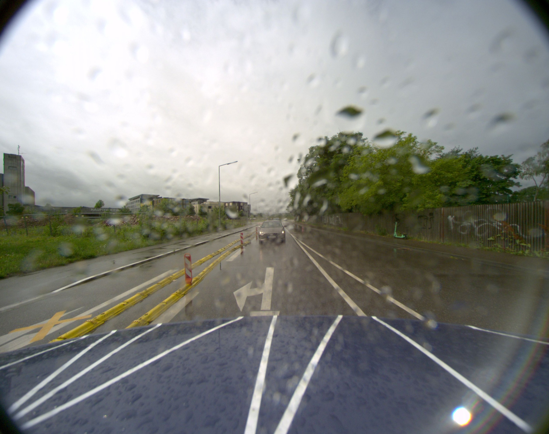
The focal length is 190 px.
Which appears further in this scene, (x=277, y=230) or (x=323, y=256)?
(x=277, y=230)

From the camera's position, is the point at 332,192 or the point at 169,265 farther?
the point at 332,192

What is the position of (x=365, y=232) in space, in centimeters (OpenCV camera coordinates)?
(880, 131, 1892)

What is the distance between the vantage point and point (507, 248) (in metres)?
7.99

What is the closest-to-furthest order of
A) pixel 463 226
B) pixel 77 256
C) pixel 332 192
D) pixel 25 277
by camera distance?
pixel 25 277
pixel 77 256
pixel 463 226
pixel 332 192

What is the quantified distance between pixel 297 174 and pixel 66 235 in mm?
31543

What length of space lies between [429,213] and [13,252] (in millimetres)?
22042

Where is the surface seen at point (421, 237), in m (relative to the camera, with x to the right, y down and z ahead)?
(9.36, 1.18, 12.38)

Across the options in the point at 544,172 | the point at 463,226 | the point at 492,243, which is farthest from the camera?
the point at 544,172

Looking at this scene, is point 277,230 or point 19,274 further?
point 277,230

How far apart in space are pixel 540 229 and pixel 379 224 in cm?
976

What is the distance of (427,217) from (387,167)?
4.62 m

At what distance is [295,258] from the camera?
26.2 feet

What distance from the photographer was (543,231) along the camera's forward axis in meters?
6.64

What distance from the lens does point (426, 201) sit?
1200 cm

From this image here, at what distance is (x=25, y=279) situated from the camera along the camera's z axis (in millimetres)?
5535

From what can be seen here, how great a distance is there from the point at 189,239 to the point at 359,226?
650 inches

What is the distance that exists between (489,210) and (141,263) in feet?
49.1

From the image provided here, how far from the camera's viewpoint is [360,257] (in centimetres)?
829

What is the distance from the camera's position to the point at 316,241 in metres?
14.0

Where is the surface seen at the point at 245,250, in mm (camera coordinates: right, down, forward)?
(-1718, 1781, 10942)

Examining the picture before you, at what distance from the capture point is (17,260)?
6.63 metres

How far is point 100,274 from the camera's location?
5.91 metres
